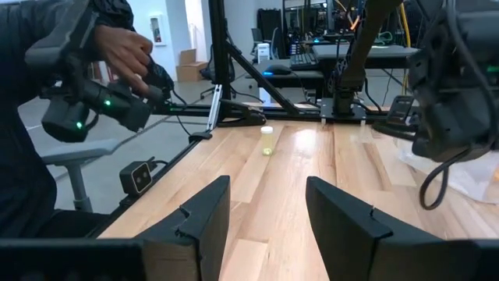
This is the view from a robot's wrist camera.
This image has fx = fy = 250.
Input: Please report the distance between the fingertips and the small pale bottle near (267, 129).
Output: About 0.447 meters.
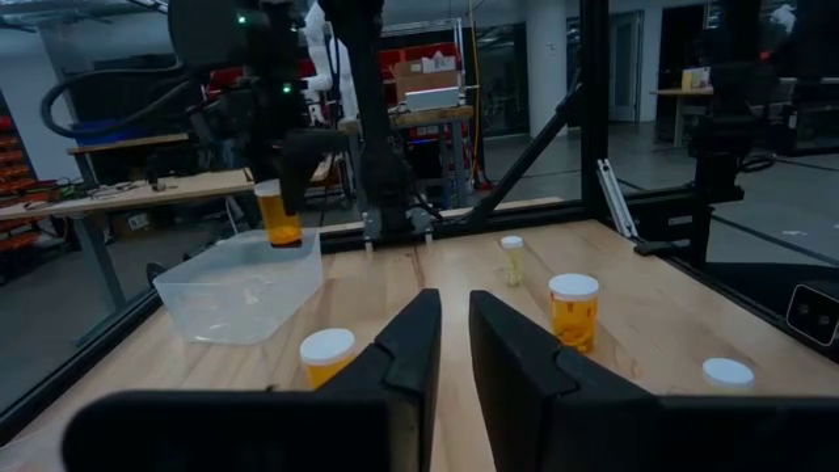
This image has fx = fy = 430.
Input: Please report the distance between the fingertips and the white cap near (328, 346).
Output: About 0.262 meters.
